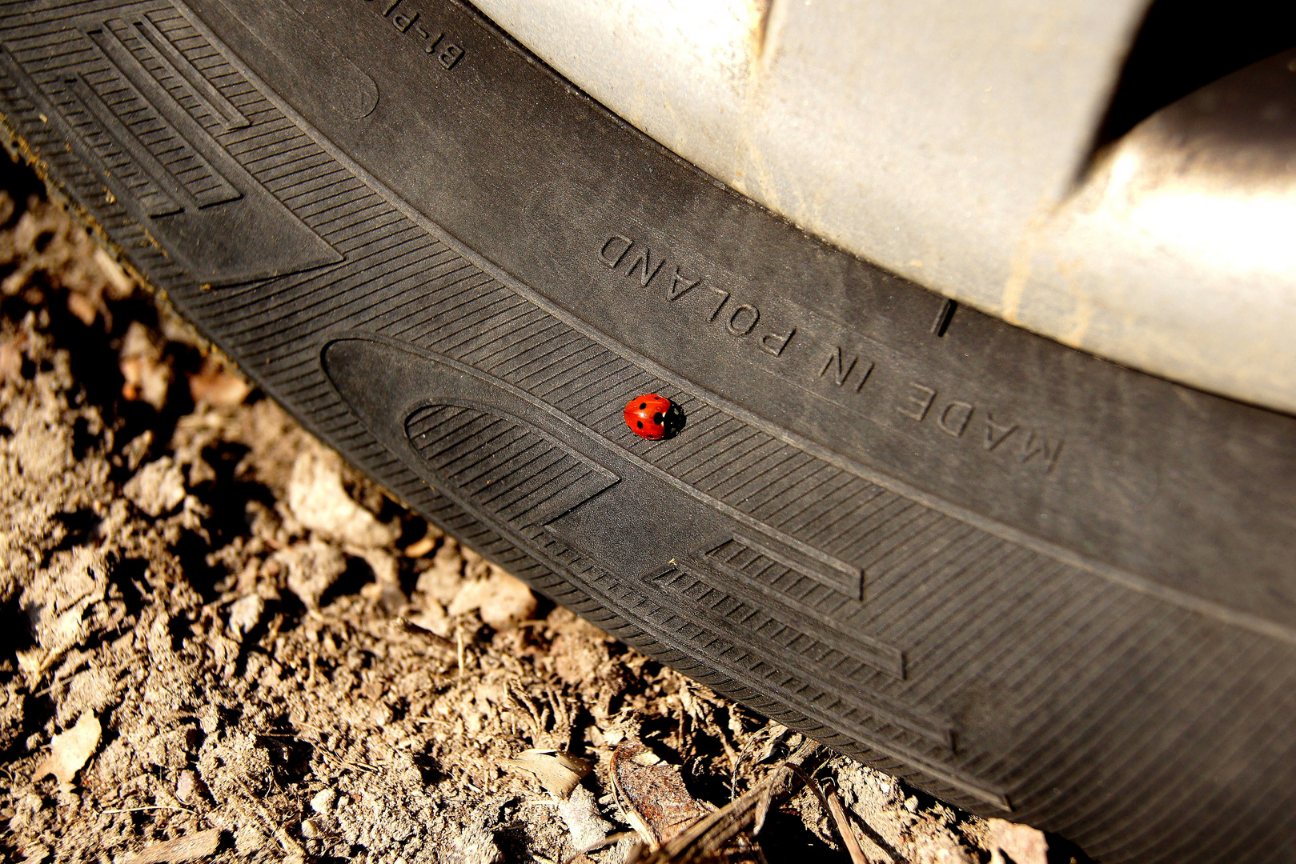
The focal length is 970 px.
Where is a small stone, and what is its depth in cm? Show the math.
Position in the image: (332, 503)
Edge pixels: (293, 462), (375, 546)
Apparent size = sqrt((375 - 293)**2 + (546 - 462)**2) = 117 px
Physical size ~ 1.7 cm
Distance from the camera = focal length * physical size / apparent size = 970 * 1.7 / 117 = 14.1 cm
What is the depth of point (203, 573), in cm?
13.2
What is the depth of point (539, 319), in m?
0.111
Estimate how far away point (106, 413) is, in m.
0.141
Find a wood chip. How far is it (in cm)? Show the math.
Position in the image: (652, 794)
Edge pixels: (619, 746), (680, 833)
Apparent size = sqrt((680 - 619)**2 + (833 - 746)**2) = 106 px
Physical size ~ 1.2 cm
Distance from the camera = focal length * physical size / apparent size = 970 * 1.2 / 106 = 11.0 cm
